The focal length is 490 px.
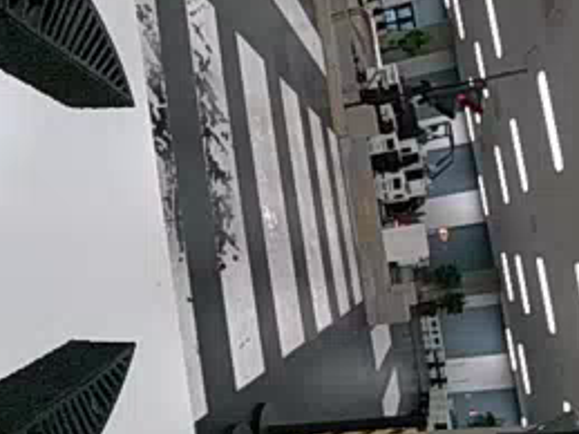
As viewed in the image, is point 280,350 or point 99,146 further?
point 280,350

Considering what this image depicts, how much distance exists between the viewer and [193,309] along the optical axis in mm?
2193

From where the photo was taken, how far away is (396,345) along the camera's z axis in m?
9.18

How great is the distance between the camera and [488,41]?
9183mm

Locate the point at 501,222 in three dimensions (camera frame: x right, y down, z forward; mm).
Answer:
(5102, 138, 11507)

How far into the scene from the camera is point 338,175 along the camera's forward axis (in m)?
6.21

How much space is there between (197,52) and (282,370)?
2010mm

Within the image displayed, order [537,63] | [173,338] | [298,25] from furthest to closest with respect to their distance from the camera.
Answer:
[537,63]
[298,25]
[173,338]

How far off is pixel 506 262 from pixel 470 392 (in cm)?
468.4

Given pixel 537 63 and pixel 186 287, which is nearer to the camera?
pixel 186 287

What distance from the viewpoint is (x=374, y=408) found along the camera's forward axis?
591.7 cm

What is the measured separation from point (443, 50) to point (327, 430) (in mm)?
13703

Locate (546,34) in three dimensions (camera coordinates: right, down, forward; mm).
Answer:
(3036, -2154, 5637)

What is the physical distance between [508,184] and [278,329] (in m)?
8.07

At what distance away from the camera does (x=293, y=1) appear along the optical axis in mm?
5402

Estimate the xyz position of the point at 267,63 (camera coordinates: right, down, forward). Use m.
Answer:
(-0.182, -1.258, 4.005)

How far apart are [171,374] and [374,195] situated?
25.410 ft

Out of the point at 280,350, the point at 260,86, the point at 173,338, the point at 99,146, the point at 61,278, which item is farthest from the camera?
the point at 260,86

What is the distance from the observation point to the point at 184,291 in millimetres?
2149

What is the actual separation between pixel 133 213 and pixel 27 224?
0.16m

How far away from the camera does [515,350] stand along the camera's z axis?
491.99 inches

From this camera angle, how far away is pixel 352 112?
680.1cm
